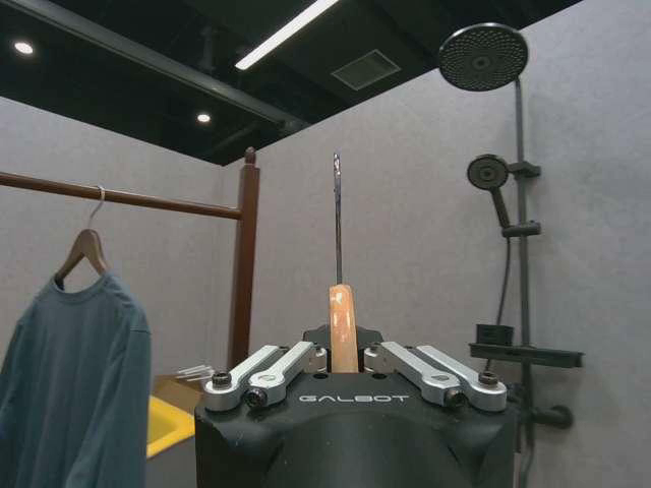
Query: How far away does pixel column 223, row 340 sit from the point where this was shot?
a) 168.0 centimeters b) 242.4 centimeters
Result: b
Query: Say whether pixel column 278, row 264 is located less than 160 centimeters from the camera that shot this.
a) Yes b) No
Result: b
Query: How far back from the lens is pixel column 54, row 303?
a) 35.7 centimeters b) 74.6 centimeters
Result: b
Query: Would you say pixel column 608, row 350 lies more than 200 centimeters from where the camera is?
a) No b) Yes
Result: a
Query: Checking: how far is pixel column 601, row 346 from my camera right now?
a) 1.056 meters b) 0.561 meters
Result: a
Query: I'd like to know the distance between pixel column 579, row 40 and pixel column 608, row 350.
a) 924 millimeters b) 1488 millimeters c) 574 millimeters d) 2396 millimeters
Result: a
